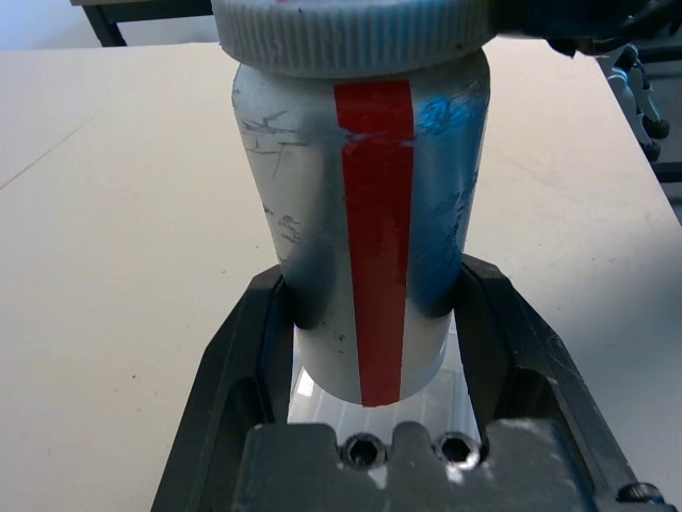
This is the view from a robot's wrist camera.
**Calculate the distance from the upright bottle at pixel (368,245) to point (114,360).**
196mm

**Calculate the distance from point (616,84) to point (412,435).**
1563mm

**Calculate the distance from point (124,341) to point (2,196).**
216mm

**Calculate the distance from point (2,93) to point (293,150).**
616mm

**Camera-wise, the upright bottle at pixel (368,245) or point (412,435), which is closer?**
Point (412,435)

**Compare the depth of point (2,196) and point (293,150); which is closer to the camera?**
Point (293,150)

